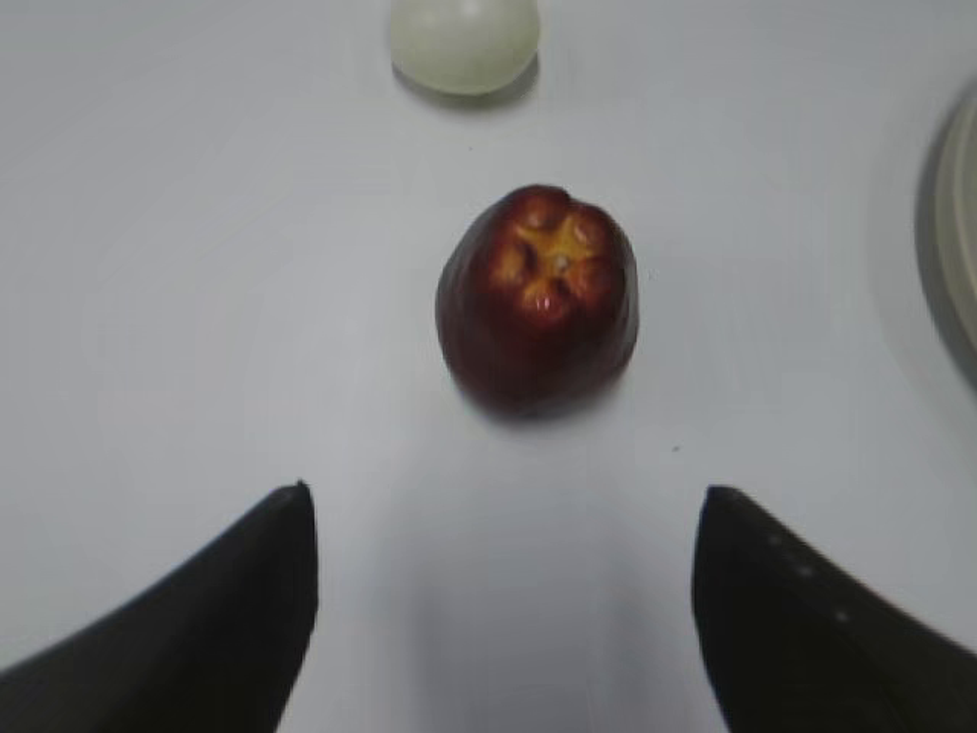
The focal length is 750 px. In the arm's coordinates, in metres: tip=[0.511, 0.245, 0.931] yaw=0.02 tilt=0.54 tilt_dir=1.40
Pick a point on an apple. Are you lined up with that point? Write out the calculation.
Apple: at (538, 298)
Going straight down, the gripper lands at: (450, 504)
Error right in the picture ~ 0.020 m
Error up in the picture ~ 0.062 m
Picture right, in the arm's axes = (cos(yaw), sin(yaw)) = (cos(0.02), sin(0.02)) = (1.000, 0.020)
Picture up, in the arm's axes = (-sin(yaw), cos(yaw)) = (-0.020, 1.000)
Move = error right * picture right + error up * picture up = 0.020 * (1.000, 0.020) + 0.062 * (-0.020, 1.000) = (0.019, 0.062) m
New position = tip + move = (0.511, 0.245) + (0.019, 0.062) = (0.530, 0.307) m
Length of the move = sqrt(0.019**2 + 0.062**2) = 0.065 m
Lined up (within 0.02 m)? 0.065 >= 0.02, so no
